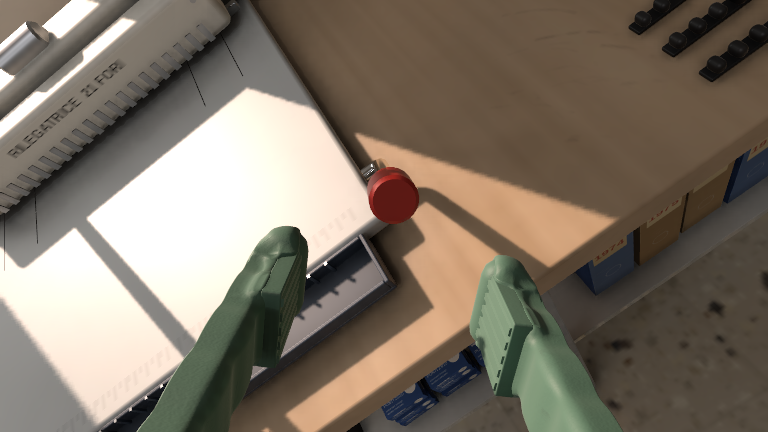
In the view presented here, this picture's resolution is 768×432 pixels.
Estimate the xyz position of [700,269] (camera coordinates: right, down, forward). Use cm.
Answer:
(60.2, 10.2, 94.1)

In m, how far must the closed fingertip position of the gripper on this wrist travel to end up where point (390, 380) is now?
0.134

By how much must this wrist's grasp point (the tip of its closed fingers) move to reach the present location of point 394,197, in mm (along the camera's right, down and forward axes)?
(2, -33, 57)

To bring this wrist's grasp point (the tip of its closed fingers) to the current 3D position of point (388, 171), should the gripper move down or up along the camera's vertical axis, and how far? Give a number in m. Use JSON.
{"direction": "up", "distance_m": 0.046}

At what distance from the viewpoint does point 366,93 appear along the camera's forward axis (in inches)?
15.59

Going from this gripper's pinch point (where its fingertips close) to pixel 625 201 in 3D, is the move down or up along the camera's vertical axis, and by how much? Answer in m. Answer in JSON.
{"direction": "up", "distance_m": 0.033}

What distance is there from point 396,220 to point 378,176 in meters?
0.023

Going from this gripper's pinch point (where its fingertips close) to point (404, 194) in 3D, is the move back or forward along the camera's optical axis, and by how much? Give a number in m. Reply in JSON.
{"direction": "forward", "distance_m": 0.057}

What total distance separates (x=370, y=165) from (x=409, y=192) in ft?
0.338

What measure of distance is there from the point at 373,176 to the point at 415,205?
2.9cm

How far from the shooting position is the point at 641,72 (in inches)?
11.92

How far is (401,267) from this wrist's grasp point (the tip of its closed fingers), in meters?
0.142

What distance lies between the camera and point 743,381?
0.843m

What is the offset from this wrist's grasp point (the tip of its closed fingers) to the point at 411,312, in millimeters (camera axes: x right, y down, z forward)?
(14, 34, 125)

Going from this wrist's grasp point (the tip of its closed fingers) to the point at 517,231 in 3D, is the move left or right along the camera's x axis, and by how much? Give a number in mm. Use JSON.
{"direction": "right", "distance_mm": 77}

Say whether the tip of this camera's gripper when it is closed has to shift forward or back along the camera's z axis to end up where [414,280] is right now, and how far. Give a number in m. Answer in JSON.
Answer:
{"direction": "forward", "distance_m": 0.134}

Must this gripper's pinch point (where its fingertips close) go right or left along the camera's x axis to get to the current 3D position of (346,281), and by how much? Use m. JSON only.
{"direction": "left", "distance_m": 0.027}

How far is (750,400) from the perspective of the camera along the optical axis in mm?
829

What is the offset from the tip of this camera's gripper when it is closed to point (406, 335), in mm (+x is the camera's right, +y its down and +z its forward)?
(11, 47, 120)

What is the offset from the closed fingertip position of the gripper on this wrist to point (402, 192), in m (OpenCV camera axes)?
(0.006, -0.036, 0.056)
